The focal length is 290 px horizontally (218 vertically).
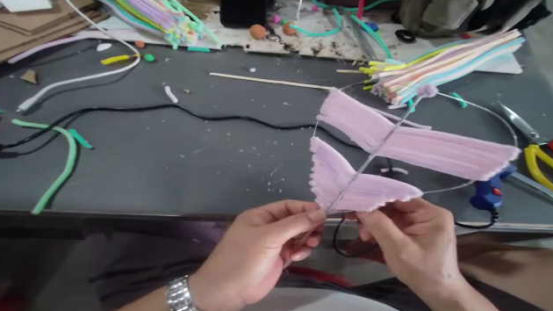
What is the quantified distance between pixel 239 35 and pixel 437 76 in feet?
1.096

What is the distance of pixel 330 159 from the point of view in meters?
0.257

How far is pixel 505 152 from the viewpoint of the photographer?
7.02 inches

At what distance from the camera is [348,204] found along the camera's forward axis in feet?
0.788

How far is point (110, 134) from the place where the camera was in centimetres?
37.9

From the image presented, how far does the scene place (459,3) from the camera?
436 millimetres

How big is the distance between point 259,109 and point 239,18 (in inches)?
9.63

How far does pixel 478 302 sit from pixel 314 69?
1.432 ft

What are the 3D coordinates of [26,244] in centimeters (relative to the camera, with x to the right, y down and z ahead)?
(-67.0, 32.0, 80.8)

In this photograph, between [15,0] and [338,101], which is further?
[15,0]

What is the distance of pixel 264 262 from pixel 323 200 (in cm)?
8.5

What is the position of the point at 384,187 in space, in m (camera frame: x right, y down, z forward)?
(0.089, 0.034, 0.225)

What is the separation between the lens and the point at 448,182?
344 millimetres

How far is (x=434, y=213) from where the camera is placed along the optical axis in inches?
8.65

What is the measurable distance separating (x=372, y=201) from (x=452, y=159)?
0.074 meters

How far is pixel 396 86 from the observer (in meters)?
0.415

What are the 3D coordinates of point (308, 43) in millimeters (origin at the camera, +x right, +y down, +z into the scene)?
(57, -251, 493)

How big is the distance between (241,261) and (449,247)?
0.532ft

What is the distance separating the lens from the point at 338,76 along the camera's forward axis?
457 millimetres
